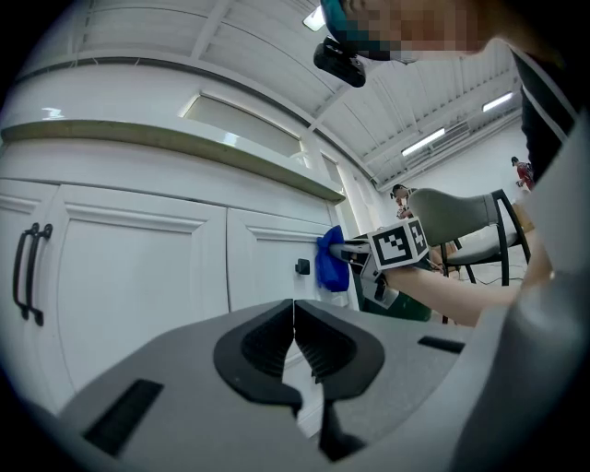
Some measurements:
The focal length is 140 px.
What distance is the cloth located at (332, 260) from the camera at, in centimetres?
31.3
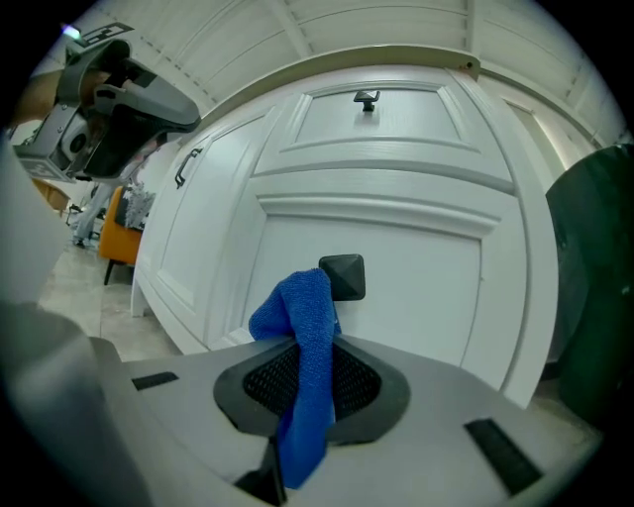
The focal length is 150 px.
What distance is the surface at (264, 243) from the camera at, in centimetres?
14.5
